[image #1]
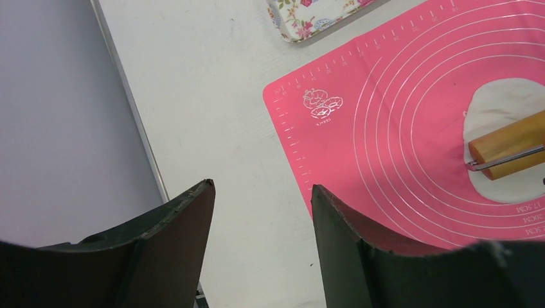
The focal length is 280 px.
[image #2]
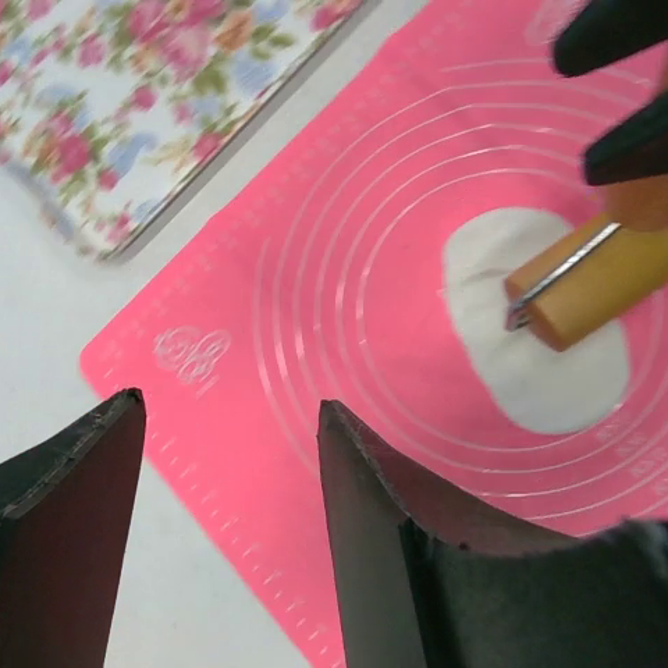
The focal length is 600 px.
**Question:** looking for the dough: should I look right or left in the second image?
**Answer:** right

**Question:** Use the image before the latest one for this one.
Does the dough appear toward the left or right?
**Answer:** right

